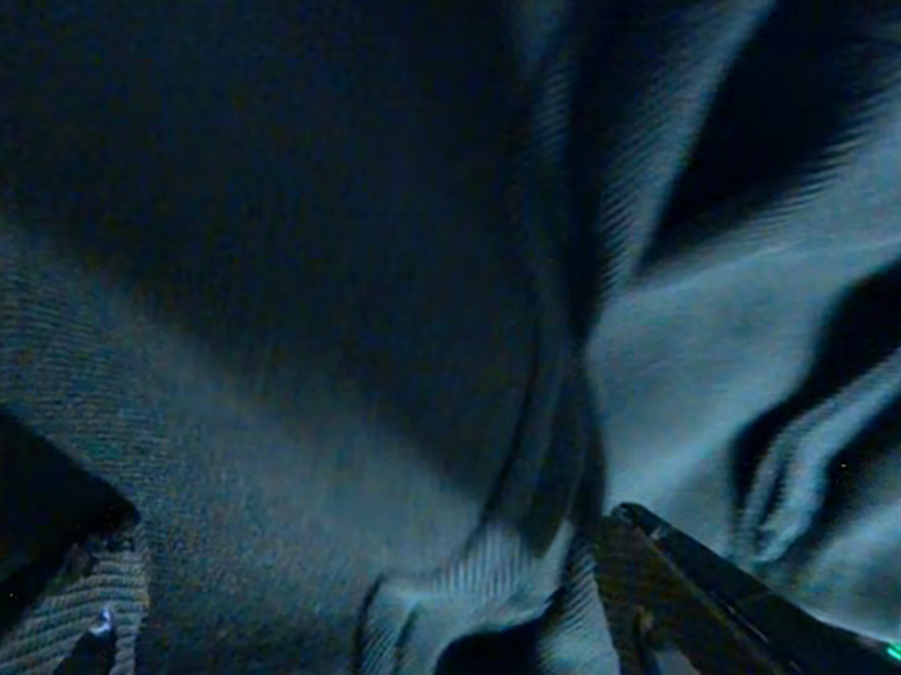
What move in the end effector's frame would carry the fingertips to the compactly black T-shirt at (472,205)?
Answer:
right: 0.6 inches / up: 1.6 inches / forward: 1.0 inches
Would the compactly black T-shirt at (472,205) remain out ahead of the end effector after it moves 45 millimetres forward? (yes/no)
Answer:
no
